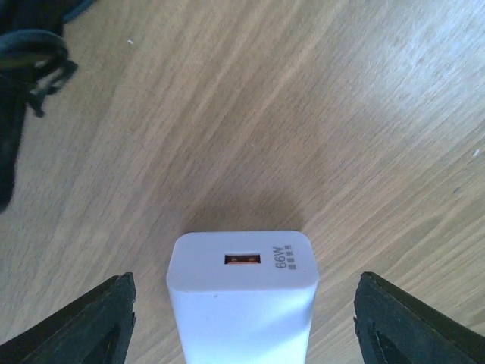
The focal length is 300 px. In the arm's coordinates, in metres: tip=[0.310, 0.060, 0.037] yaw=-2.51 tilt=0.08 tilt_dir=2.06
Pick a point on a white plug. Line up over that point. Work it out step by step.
White plug: pixel (243, 286)
Spot straight below the gripper: (243, 291)
Gap right in the picture: about 0.001 m
Gap up in the picture: about 0.004 m
Picture right, in the arm's axes = (cos(yaw), sin(yaw)) = (cos(-2.51), sin(-2.51)) = (-0.807, -0.590)
Picture up, in the arm's axes = (-sin(yaw), cos(yaw)) = (0.590, -0.807)
Move = gap right * picture right + gap up * picture up = 0.001 * (-0.807, -0.590) + 0.004 * (0.590, -0.807) = (0.002, -0.004) m
Target = tip + move = (0.310, 0.060) + (0.002, -0.004) = (0.312, 0.056) m
Distance to move = sqrt(0.002^2 + (-0.004)^2) = 0.004 m
Lined up before moving (within 0.02 m)? 0.004 < 0.02, so yes
